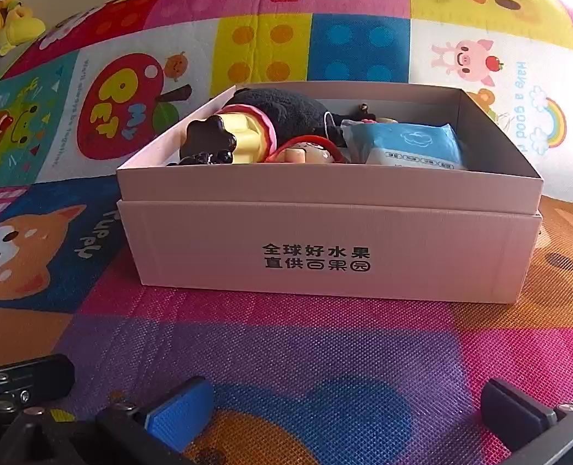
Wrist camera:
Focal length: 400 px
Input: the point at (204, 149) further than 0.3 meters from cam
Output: No
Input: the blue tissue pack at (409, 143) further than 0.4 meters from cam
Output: No
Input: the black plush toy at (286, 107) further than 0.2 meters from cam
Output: Yes
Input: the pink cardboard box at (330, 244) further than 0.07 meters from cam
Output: Yes
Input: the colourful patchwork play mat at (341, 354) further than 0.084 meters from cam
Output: Yes
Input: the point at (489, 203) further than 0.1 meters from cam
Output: Yes
